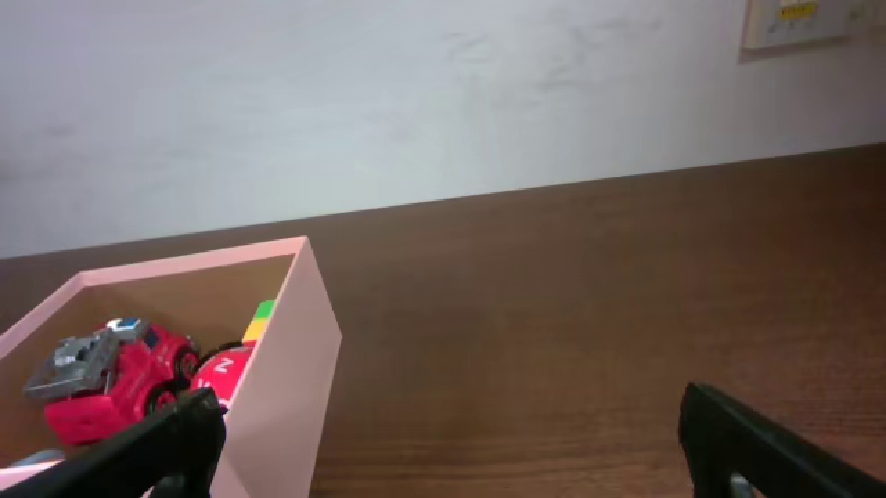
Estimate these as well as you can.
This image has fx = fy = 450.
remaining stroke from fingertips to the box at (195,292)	24 centimeters
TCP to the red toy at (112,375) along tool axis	15 centimeters
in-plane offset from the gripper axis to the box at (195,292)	Left: 20 centimeters and down: 11 centimeters
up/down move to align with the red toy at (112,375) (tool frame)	Down: 12 centimeters
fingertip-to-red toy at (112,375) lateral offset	Left: 21 centimeters
